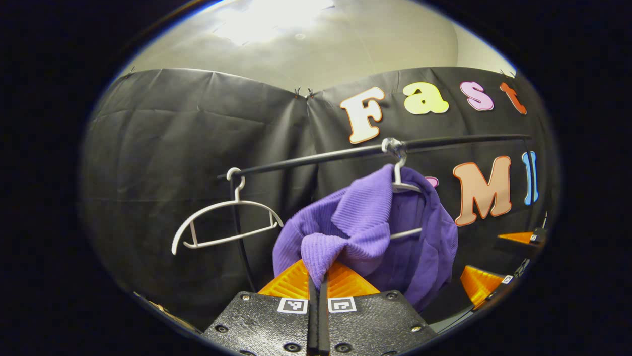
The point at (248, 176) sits 62 cm from the camera.
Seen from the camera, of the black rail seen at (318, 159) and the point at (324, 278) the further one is the black rail seen at (318, 159).
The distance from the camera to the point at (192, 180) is 44 cm.
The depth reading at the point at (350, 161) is 81 cm.
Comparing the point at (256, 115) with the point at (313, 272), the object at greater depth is the point at (256, 115).
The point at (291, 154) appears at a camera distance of 83 cm.
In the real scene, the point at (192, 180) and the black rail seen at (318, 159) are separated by 46 cm, point to point.
